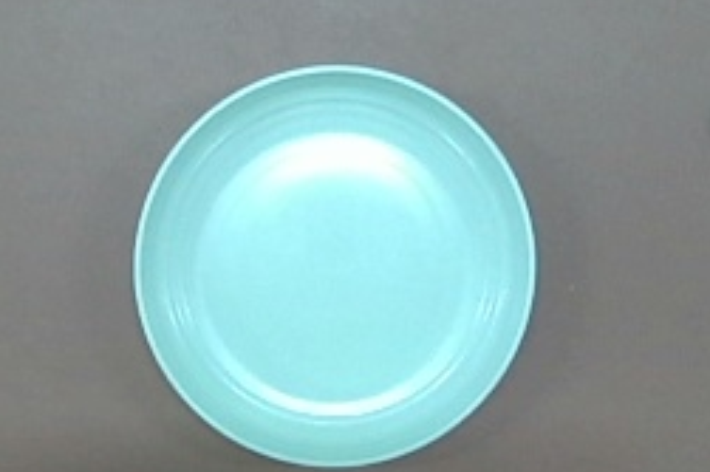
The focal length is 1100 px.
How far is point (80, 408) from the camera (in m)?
0.574
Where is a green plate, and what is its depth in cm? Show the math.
Pixel: (335, 236)
Endpoints: (333, 66), (333, 464)
Size in pixels = 464 - 66 = 398 px
Actual size: about 19.6 cm
Distance from the camera = focal length * actual size / size in pixels = 1100 * 19.6 / 398 = 54.2 cm
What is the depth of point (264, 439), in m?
0.555
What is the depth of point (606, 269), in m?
0.562
